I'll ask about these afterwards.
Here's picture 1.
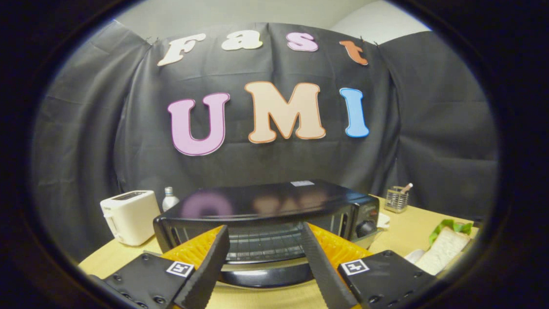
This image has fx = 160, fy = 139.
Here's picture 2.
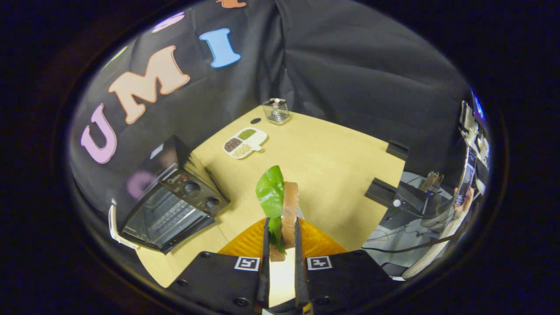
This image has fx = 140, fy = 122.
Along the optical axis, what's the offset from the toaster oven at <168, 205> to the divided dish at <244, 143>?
18.2 cm
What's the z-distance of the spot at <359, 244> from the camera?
19.5 cm
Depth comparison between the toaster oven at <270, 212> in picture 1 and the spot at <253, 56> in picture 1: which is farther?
The spot at <253, 56> in picture 1
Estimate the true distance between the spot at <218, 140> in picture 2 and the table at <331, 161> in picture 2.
52.0 cm
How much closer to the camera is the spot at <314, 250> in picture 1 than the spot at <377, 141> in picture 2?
29.2 cm
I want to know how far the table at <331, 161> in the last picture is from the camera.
37.8 cm
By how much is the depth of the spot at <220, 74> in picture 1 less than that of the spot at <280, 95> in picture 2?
20.9 cm
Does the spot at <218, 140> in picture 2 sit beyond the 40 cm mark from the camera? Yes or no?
Yes
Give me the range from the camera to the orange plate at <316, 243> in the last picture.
8.8 cm
